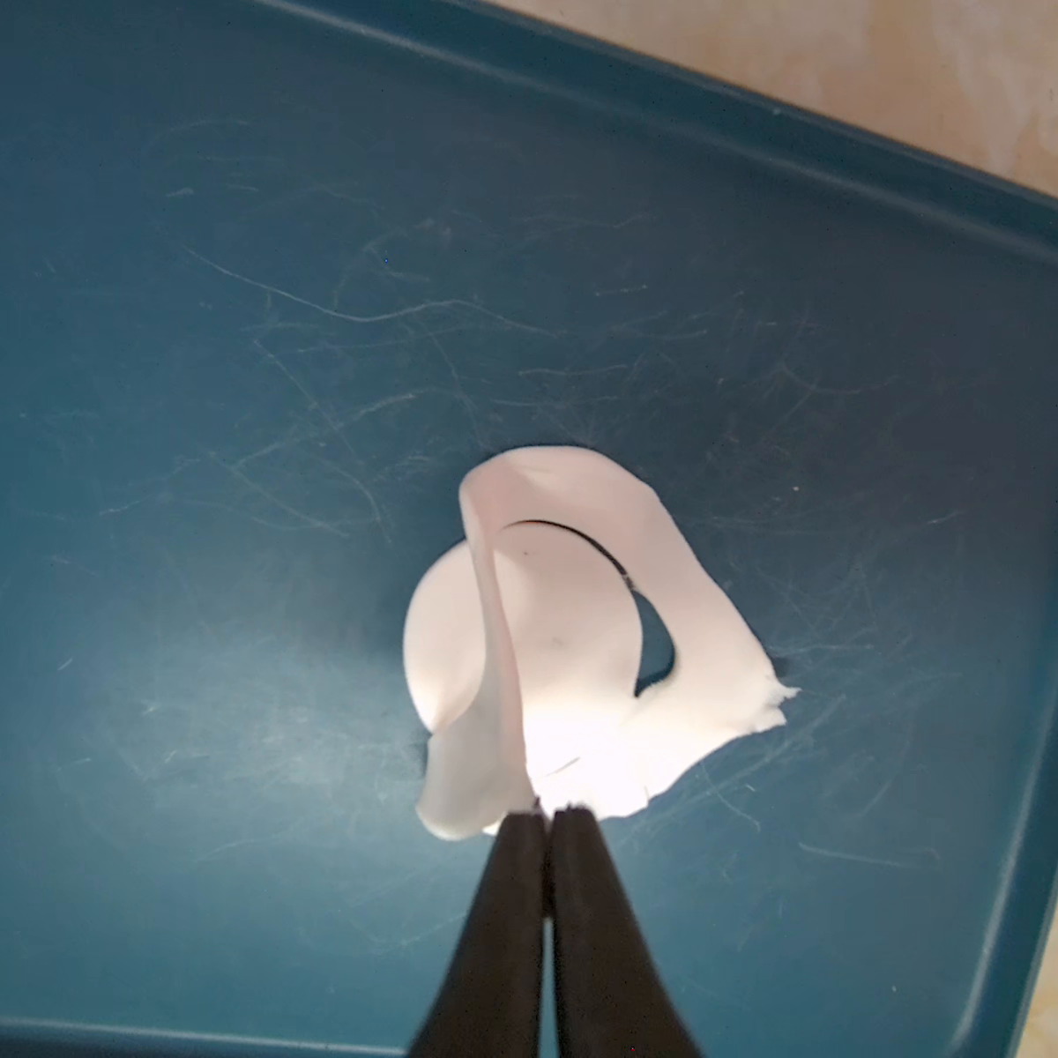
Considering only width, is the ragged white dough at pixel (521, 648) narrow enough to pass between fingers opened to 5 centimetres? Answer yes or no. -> No
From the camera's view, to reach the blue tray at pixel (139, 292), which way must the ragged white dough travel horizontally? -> Left
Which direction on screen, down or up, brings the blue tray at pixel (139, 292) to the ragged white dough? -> Down
